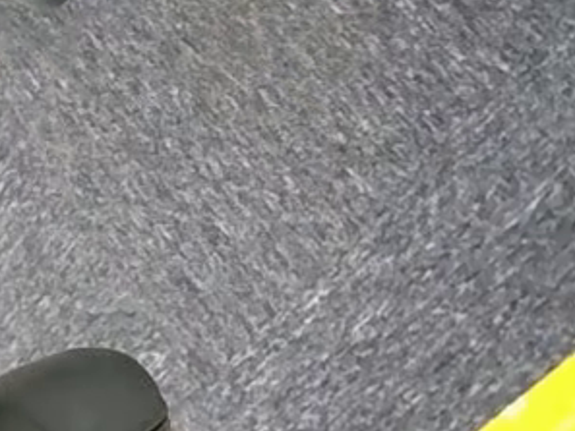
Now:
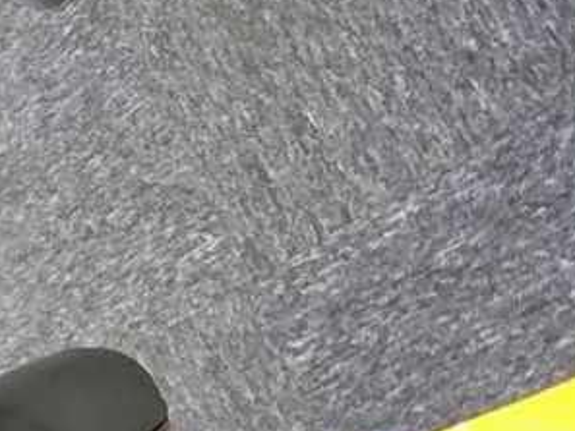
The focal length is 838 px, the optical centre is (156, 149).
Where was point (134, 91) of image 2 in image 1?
[68, 232]
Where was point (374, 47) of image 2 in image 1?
[262, 155]
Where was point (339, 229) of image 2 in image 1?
[266, 323]
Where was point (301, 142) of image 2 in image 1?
[218, 250]
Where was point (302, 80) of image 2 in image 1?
[209, 195]
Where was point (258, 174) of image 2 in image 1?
[187, 287]
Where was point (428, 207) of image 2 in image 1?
[336, 289]
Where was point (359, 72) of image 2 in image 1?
[254, 179]
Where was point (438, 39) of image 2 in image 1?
[312, 138]
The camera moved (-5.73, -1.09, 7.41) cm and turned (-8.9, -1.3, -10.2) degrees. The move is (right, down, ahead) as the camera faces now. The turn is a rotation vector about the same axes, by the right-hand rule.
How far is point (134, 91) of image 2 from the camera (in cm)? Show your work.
Match in image 1: (68, 232)
Lens distortion: small
With the camera's turn undone = (68, 232) rotated by (8.9, 1.3, 10.2) degrees = (86, 87)
Parallax in x = 86 - 134 = -48 px
Pixels from centre = 86 - 156 = -70 px
Depth = (focal length * move right - pixels from centre * move ahead) / parallax = (838 * (-5.73) - (-70) * 7.41) / (-48) = (-4801.74 - (-518.7)) / (-48) = -4283.04 / (-48) = 89.2 cm
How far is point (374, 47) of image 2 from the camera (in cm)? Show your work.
Match in image 1: (262, 155)
Lens distortion: small
With the camera's turn undone = (262, 155) rotated by (8.9, 1.3, 10.2) degrees = (291, 45)
Parallax in x = 291 - 374 = -83 px
Pixels from centre = 291 - 156 = 135 px
Depth = (focal length * move right - pixels from centre * move ahead) / parallax = (838 * (-5.73) - 135 * 7.41) / (-83) = (-4801.74 - 1000.35) / (-83) = -5802.09 / (-83) = 69.9 cm
